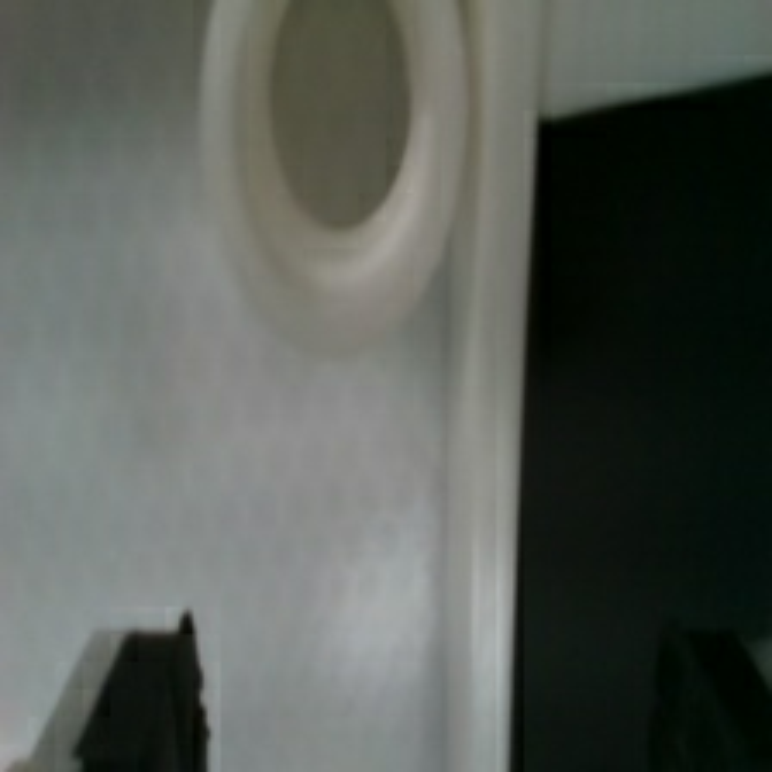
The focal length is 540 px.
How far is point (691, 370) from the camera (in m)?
0.110
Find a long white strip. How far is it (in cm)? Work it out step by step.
Location: (491, 246)
Edge pixels: (453, 384), (522, 386)
Span in the image = sqrt((522 - 453)^2 + (386 - 384)^2) = 69 px
Real span: about 1.3 cm
Depth = focal length * real span / span in the image = 540 * 1.3 / 69 = 10.2 cm
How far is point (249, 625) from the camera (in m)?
0.114
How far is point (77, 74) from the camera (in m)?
0.091
